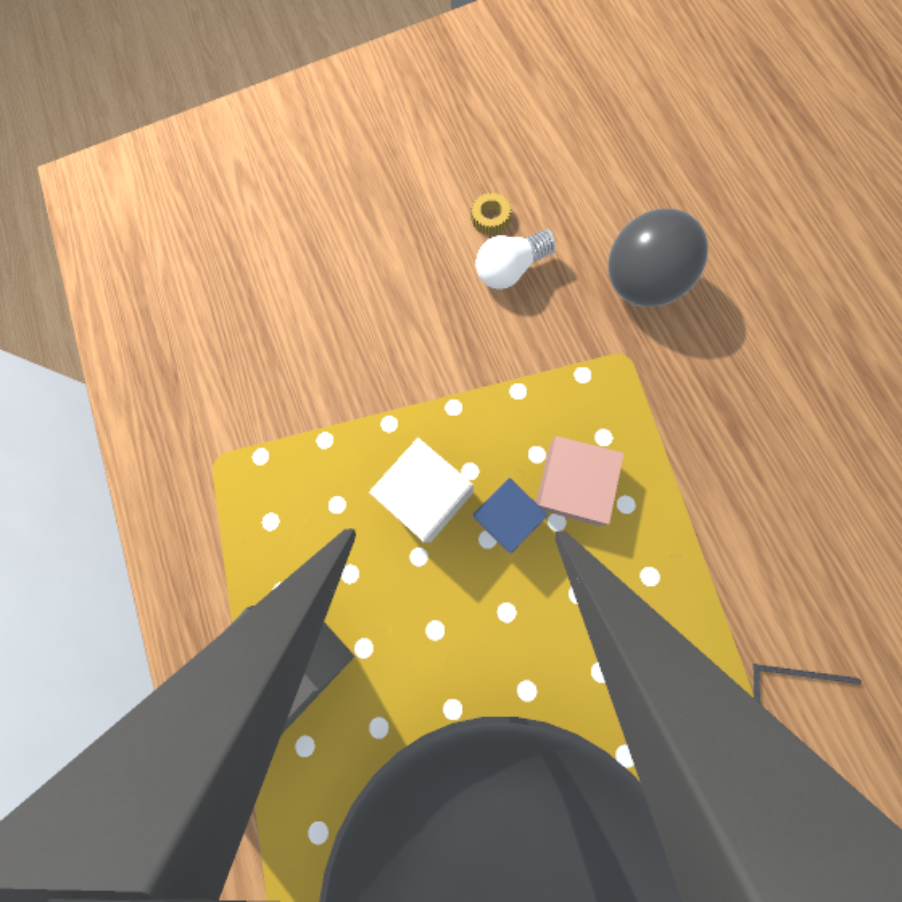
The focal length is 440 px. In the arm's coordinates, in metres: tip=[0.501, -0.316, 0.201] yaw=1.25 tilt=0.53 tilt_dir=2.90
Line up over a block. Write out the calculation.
Block: pixel (509, 516)
Where the gripper would land: (463, 537)
Gap right in the image: about 0.027 m
Gap up in the image: about 0.012 m
Image right, in the arm's axes = (cos(yaw), sin(yaw)) = (cos(1.25), sin(1.25)) = (0.315, 0.949)
Image up, in the arm's axes = (-sin(yaw), cos(yaw)) = (-0.949, 0.315)
Move = gap right * image right + gap up * image up = 0.027 * (0.315, 0.949) + 0.012 * (-0.949, 0.315) = (-0.003, 0.029) m
Target = tip + move = (0.501, -0.316) + (-0.003, 0.029) = (0.498, -0.287) m
Length of the move = sqrt((-0.003)^2 + 0.029^2) = 0.029 m
Already lined up (within 0.02 m)? 0.029 >= 0.02, so no
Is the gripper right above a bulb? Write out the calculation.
Bulb: pixel (511, 256)
Where the gripper would land: (463, 537)
Gap right in the image: about 0.030 m
Gap up in the image: about 0.176 m
Image right, in the arm's axes = (cos(yaw), sin(yaw)) = (cos(1.25), sin(1.25)) = (0.315, 0.949)
Image up, in the arm's axes = (-sin(yaw), cos(yaw)) = (-0.949, 0.315)
Move = gap right * image right + gap up * image up = 0.030 * (0.315, 0.949) + 0.176 * (-0.949, 0.315) = (-0.158, 0.084) m
Target = tip + move = (0.501, -0.316) + (-0.158, 0.084) = (0.343, -0.232) m
Length of the move = sqrt((-0.158)^2 + 0.084^2) = 0.179 m
Lined up (within 0.02 m)? 0.179 >= 0.02, so no
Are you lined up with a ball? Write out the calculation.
Ball: pixel (657, 256)
Where the gripper would land: (463, 537)
Gap right in the image: about 0.111 m
Gap up in the image: about 0.159 m
Image right, in the arm's axes = (cos(yaw), sin(yaw)) = (cos(1.25), sin(1.25)) = (0.315, 0.949)
Image up, in the arm's axes = (-sin(yaw), cos(yaw)) = (-0.949, 0.315)
Move = gap right * image right + gap up * image up = 0.111 * (0.315, 0.949) + 0.159 * (-0.949, 0.315) = (-0.116, 0.155) m
Target = tip + move = (0.501, -0.316) + (-0.116, 0.155) = (0.385, -0.161) m
Length of the move = sqrt((-0.116)^2 + 0.155^2) = 0.194 m
Lined up (within 0.02 m)? 0.194 >= 0.02, so no
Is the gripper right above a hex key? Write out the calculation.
Hex key: pixel (796, 672)
Where the gripper would land: (463, 537)
Gap right in the image: about 0.187 m
Gap up in the image: about -0.071 m
Image right, in the arm's axes = (cos(yaw), sin(yaw)) = (cos(1.25), sin(1.25)) = (0.315, 0.949)
Image up, in the arm's axes = (-sin(yaw), cos(yaw)) = (-0.949, 0.315)
Move = gap right * image right + gap up * image up = 0.187 * (0.315, 0.949) + (-0.071) * (-0.949, 0.315) = (0.126, 0.155) m
Target = tip + move = (0.501, -0.316) + (0.126, 0.155) = (0.627, -0.161) m
Length of the move = sqrt(0.126^2 + 0.155^2) = 0.200 m
Lined up (within 0.02 m)? 0.200 >= 0.02, so no
